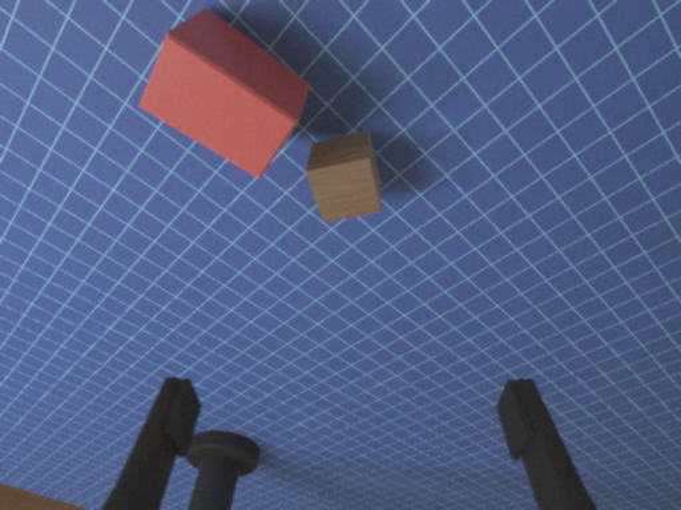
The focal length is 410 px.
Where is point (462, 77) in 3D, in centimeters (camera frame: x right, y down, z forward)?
(6.6, -9.7, 22.4)

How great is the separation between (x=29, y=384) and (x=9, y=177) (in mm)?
287

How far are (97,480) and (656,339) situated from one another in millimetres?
744

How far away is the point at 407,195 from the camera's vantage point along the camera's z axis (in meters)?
0.274

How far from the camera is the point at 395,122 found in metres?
0.242

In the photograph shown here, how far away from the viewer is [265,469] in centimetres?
56.8

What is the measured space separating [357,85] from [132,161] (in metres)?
0.153

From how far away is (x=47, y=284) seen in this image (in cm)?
34.8

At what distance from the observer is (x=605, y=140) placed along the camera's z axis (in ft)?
0.796

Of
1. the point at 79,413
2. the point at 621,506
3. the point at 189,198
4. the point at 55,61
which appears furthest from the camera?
the point at 621,506

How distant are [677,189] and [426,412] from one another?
30.9 centimetres

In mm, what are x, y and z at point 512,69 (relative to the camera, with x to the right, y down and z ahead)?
(92, -99, 220)

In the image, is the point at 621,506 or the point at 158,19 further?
the point at 621,506

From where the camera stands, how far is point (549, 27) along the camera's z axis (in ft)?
0.677

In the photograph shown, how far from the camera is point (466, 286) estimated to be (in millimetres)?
325

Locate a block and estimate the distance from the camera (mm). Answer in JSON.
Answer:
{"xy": [225, 92], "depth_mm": 181}

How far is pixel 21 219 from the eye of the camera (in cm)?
30.4

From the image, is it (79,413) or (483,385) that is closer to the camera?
(483,385)
